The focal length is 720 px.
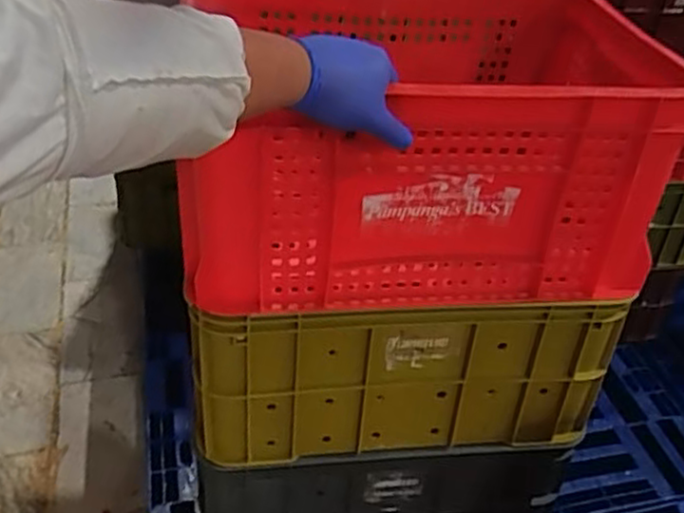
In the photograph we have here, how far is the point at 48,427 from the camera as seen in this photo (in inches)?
66.57

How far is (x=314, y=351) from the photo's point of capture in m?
0.782

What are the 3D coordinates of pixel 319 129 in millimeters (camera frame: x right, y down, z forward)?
(-19, -111, 625)

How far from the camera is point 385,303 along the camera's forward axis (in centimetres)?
75.6

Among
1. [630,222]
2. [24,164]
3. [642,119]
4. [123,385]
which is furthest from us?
[123,385]

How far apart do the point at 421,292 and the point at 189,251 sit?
0.246 m

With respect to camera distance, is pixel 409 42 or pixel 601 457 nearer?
pixel 409 42

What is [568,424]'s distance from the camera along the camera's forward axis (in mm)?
929

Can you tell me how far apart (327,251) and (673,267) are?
1.291 m

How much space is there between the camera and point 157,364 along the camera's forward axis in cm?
162.8

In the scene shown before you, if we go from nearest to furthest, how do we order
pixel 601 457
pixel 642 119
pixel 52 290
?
pixel 642 119 → pixel 601 457 → pixel 52 290

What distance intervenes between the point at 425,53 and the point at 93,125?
64.2cm

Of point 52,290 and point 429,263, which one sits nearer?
point 429,263

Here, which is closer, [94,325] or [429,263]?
[429,263]

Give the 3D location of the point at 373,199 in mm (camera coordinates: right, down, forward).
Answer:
(31, -55, 695)

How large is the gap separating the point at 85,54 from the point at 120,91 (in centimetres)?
2.6

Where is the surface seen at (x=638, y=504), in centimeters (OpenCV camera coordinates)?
(59.7, 49.8, 144.9)

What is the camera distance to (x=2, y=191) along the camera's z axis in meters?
0.381

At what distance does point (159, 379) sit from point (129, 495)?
0.796ft

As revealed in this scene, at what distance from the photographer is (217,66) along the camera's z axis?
436mm

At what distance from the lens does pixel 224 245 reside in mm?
695

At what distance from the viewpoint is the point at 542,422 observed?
909mm

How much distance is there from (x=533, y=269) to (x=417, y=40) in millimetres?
356
